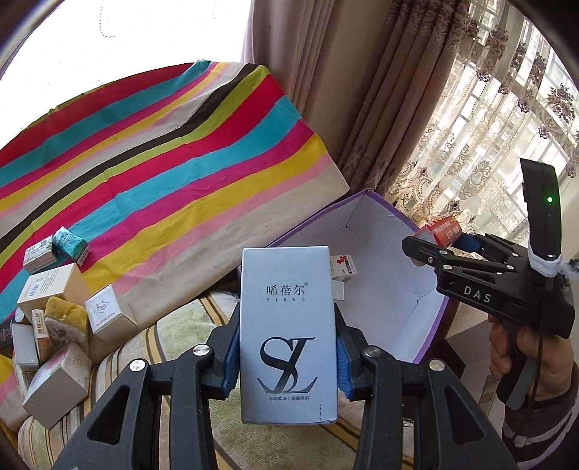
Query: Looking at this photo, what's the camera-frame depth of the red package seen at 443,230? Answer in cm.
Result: 16.1 centimeters
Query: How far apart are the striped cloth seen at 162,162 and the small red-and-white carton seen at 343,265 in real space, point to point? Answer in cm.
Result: 37.8 centimeters
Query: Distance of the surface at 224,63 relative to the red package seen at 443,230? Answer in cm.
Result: 62.1 centimeters
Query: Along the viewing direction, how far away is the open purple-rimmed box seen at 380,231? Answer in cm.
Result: 42.4 centimeters
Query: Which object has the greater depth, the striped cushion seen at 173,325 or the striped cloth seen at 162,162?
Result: the striped cloth
